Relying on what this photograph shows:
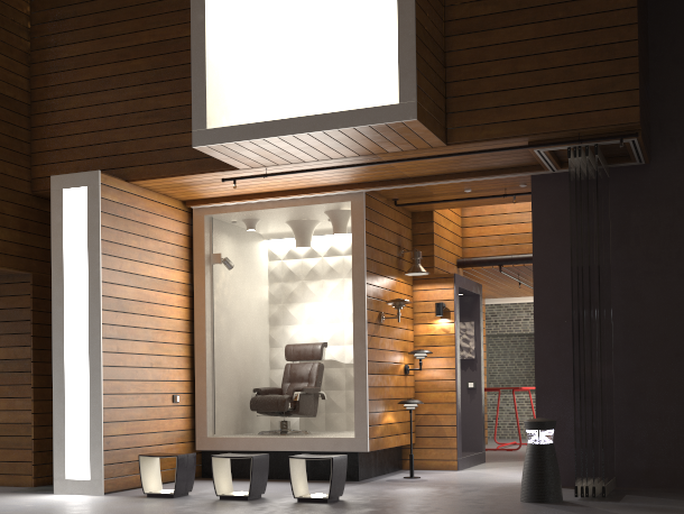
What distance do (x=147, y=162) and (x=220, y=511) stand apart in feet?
12.4

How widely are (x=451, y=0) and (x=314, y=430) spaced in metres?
5.46

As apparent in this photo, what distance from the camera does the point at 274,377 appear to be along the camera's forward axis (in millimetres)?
12333

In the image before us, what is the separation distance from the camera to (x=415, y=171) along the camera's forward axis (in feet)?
32.2

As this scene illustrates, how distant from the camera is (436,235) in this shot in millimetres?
12023

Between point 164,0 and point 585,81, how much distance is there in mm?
4208

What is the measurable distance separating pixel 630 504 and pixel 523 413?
11191 millimetres

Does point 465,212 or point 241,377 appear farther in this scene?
point 465,212

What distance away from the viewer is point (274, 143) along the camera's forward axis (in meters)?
8.60

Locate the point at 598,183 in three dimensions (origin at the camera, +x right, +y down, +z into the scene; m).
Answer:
(2.16, -0.61, 8.60)

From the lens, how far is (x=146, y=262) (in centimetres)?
1018

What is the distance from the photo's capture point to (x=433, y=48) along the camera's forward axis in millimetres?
8608

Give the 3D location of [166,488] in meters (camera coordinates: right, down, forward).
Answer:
(-1.75, 2.30, 9.68)

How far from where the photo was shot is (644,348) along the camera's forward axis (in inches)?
370

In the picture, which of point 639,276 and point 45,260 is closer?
point 639,276

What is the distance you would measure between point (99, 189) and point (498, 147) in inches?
147

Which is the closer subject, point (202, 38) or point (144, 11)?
point (202, 38)

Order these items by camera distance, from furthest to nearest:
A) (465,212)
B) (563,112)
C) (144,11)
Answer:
1. (465,212)
2. (144,11)
3. (563,112)

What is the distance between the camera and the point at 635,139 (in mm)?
8523

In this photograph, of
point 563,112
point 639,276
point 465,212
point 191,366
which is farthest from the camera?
point 465,212

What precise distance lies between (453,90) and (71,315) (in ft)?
13.5

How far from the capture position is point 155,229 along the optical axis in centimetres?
1039

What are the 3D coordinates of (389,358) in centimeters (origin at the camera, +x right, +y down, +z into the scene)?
(53, 112, 1091)
